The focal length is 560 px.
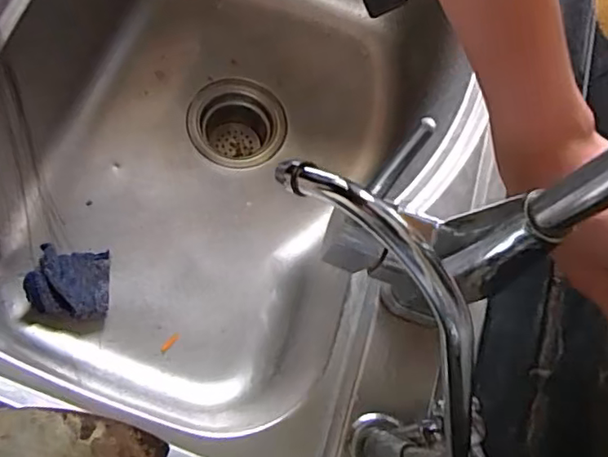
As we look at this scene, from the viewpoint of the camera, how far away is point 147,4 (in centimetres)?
60.4

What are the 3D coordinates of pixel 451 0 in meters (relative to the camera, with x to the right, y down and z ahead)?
(0.073, -0.117, 0.300)

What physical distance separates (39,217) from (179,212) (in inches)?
5.41

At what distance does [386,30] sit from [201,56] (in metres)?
0.21

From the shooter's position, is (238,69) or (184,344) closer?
(184,344)

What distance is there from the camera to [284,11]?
65.8cm

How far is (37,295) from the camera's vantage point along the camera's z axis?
1.552ft

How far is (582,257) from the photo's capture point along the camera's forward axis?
0.31 m

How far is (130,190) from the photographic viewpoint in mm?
559

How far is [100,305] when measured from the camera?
1.626 feet

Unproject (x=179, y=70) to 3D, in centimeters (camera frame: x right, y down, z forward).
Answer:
(-14.3, -17.8, 61.2)

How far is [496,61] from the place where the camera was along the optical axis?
299mm

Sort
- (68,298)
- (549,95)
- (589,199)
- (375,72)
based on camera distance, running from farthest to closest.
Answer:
(375,72) → (68,298) → (549,95) → (589,199)

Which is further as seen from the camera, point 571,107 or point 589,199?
point 571,107

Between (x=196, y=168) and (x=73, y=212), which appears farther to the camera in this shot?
(x=196, y=168)

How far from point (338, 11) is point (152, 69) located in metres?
0.22

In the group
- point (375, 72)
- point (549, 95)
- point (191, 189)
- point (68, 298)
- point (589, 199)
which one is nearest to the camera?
point (589, 199)

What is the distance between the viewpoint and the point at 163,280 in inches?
21.11

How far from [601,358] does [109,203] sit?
16.63 inches

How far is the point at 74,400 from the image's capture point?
1.128ft

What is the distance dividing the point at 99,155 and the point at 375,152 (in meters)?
0.29

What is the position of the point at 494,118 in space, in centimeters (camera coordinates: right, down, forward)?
(9.8, -5.9, 32.0)

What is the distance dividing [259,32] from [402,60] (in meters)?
0.17
